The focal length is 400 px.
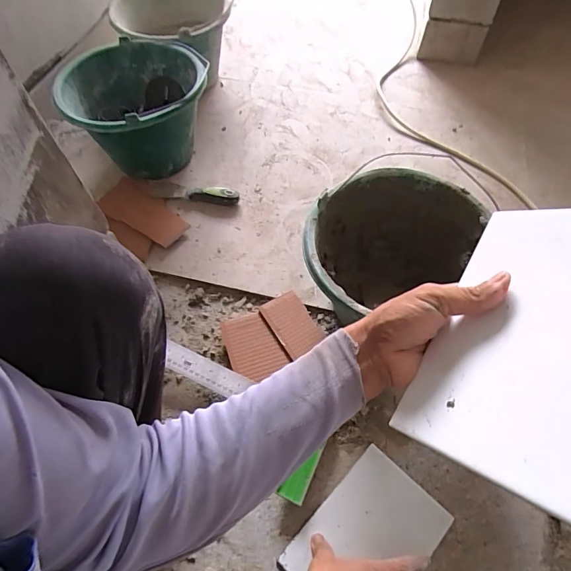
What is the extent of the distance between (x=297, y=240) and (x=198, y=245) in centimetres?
18.8

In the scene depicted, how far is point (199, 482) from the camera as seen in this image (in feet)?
0.958

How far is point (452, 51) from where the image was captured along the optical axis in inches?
41.59

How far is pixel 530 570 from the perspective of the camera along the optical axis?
1.677 feet

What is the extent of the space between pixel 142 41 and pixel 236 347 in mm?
614

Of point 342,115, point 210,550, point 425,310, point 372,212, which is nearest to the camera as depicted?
point 425,310

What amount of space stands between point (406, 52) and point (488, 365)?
3.523 feet

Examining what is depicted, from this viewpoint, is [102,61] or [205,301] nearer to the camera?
[205,301]

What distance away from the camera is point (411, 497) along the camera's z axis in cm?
54.7

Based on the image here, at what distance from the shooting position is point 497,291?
0.923 feet

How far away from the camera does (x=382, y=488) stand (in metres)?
0.559

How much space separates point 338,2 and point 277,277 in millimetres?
961

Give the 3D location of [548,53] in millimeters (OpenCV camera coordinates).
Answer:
(689, -606, 1047)

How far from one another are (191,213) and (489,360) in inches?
25.33

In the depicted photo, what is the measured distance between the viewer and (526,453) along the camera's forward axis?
227 millimetres

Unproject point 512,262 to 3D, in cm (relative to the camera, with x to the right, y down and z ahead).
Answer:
(17.4, -1.7, 30.7)

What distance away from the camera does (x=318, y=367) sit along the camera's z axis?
0.321 metres

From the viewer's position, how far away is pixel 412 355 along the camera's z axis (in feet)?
1.018

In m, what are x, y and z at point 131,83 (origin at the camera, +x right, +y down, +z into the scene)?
(-0.319, -0.419, 0.831)

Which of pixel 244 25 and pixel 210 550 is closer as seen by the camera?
pixel 210 550

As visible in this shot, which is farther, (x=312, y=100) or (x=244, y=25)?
(x=244, y=25)

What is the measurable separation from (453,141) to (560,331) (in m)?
0.786

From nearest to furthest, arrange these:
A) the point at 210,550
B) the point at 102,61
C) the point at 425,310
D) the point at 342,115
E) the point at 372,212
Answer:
the point at 425,310
the point at 210,550
the point at 372,212
the point at 102,61
the point at 342,115
